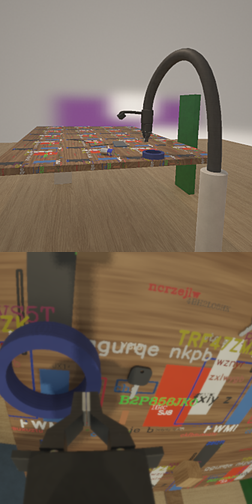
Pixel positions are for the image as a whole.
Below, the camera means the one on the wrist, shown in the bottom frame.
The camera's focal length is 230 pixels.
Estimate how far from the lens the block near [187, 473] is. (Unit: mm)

367 mm

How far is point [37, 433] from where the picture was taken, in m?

0.288 m

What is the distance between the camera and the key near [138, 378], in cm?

23.8 cm

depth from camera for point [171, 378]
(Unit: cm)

25.1 cm

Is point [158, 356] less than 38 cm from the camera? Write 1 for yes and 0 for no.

1

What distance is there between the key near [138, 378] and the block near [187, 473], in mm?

228 mm

